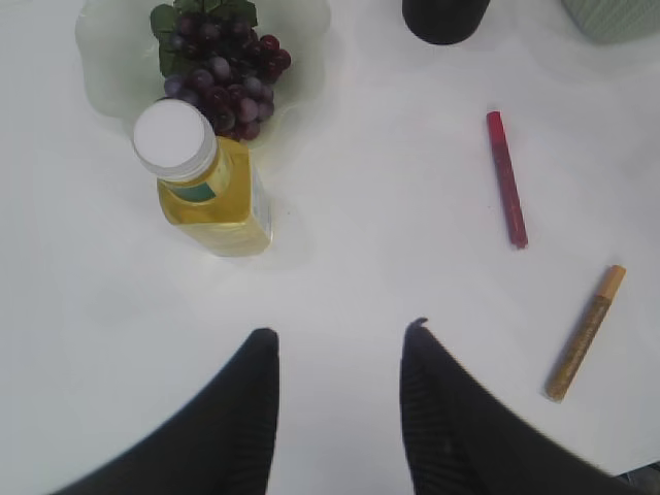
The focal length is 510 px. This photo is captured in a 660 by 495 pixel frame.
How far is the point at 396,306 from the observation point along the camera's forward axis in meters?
0.441

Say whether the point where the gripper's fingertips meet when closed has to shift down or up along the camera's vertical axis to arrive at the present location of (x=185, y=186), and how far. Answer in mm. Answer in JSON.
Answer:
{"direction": "up", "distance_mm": 57}

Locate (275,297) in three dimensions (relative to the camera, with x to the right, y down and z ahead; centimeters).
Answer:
(-4.8, 5.8, 44.3)

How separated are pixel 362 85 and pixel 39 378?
0.386 metres

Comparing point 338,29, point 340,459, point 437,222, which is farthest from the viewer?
point 338,29

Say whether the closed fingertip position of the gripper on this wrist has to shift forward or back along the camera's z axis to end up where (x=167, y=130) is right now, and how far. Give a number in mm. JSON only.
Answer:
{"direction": "forward", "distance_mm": 141}

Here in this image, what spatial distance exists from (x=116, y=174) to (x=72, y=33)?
0.508 feet

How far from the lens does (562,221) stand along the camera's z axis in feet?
1.498

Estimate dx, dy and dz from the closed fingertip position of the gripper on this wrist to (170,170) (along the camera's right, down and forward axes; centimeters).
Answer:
(-8.5, -6.3, 14.2)

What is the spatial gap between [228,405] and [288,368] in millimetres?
357

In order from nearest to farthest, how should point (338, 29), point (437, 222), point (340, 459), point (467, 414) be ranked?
point (467, 414), point (340, 459), point (437, 222), point (338, 29)

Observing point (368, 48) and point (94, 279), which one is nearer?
point (94, 279)

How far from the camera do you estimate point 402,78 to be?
1.603 feet

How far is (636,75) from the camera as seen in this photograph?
19.19 inches

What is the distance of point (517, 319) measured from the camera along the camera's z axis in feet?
1.439

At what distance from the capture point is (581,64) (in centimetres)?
49.0

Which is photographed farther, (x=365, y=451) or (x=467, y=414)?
(x=365, y=451)

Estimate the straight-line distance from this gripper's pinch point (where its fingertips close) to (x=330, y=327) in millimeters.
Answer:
321

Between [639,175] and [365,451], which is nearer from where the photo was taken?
[365,451]

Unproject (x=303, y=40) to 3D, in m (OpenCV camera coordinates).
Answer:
(-0.024, -0.174, 0.463)

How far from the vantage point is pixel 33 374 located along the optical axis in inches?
16.99

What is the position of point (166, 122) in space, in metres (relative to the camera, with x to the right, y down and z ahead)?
(-0.084, -0.056, 0.263)

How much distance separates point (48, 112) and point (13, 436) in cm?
28.8

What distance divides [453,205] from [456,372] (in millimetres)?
378

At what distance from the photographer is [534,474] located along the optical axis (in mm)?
65

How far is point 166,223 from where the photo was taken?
459mm

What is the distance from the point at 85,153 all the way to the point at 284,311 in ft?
0.780
